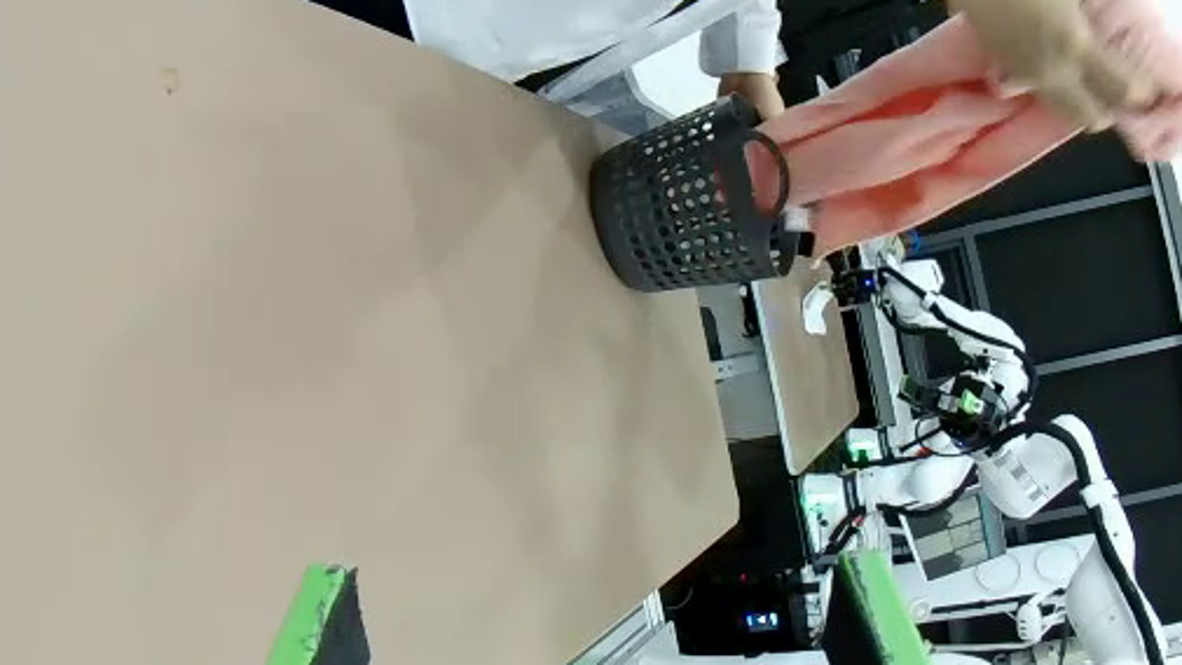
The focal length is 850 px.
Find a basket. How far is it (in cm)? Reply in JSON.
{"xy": [677, 214], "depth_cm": 96.6}
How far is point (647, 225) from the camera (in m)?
0.991
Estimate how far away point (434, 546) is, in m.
0.633
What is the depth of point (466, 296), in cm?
74.7
